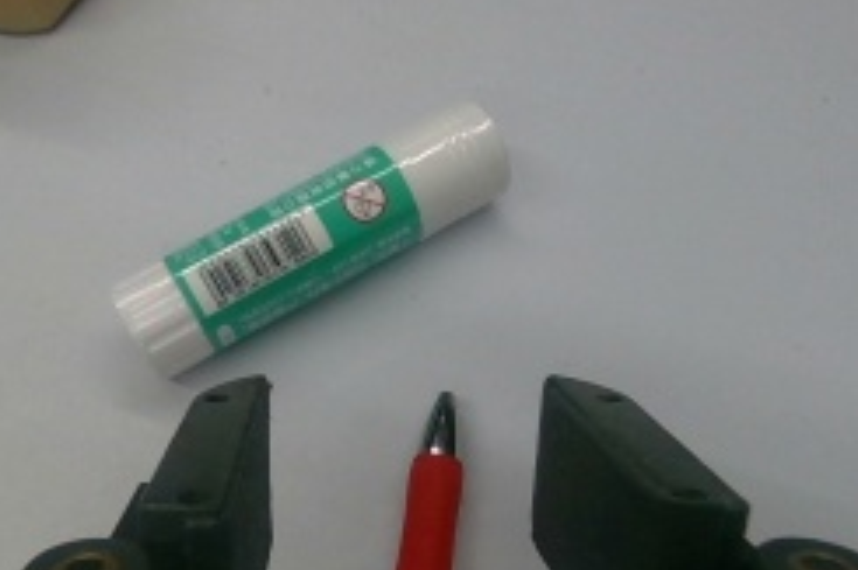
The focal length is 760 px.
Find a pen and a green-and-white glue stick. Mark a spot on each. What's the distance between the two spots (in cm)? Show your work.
Pen: pixel (425, 529), depth ≈ 15.4 cm
Green-and-white glue stick: pixel (313, 236), depth ≈ 17.0 cm
Difference in the image plane ≈ 6.7 cm
Depth difference = 17.0 − 15.4 = 1.6 cm
Total distance = √(difference in the image plane² + depth difference²) = √(6.7² + 1.6²) = 6.9 cm
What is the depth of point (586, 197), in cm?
19.3
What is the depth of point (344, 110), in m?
0.21
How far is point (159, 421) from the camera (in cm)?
18.0
